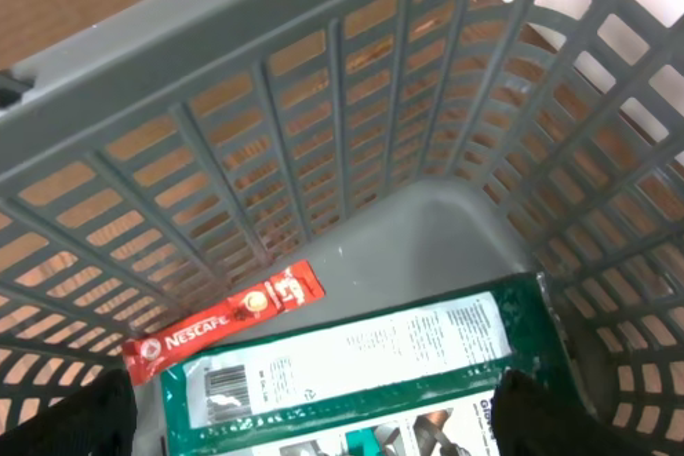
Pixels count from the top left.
**Question:** Which vertical edge of the frame is the closest one to the barcode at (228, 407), left or right?
[1] left
[2] right
**Answer:** 1

**Question:** Turned upside down, would this picture show the barcode on the gripper's right?
[1] no
[2] yes
**Answer:** 2

**Question:** Which half of the photo should I crop off to remove the part of the grey basket at (207, 131), left or right?
[1] left
[2] right
**Answer:** 1

